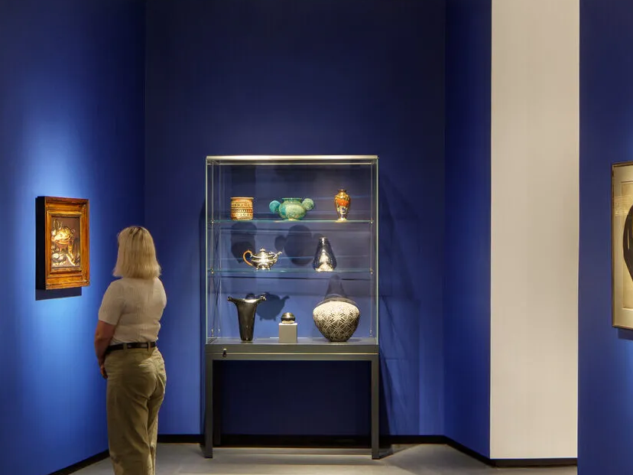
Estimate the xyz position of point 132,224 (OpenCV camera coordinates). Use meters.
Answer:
(-1.50, -0.10, 10.99)

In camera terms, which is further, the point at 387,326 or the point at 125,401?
the point at 387,326

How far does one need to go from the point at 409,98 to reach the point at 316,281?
1.70 m

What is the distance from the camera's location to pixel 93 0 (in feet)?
32.6

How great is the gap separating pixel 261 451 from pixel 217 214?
1.92 meters

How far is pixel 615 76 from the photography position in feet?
24.8

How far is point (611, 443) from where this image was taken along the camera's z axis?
7484 mm

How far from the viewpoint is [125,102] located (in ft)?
34.9

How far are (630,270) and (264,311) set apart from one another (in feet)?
13.5

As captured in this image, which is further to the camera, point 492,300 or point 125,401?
point 492,300

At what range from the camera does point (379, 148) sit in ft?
36.2

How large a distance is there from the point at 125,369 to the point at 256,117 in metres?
3.92

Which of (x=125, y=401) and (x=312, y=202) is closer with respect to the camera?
(x=125, y=401)

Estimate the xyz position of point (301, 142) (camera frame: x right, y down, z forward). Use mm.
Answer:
(-123, -771, 11076)

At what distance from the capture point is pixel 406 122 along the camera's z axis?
36.2ft

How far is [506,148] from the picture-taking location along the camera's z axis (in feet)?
32.2

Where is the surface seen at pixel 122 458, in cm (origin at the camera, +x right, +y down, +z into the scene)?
(-111, 126, 761)

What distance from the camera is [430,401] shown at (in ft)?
36.0

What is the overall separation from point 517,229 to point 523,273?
1.05 feet

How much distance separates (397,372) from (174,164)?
2497 mm

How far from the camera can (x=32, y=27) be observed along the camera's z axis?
28.8 ft
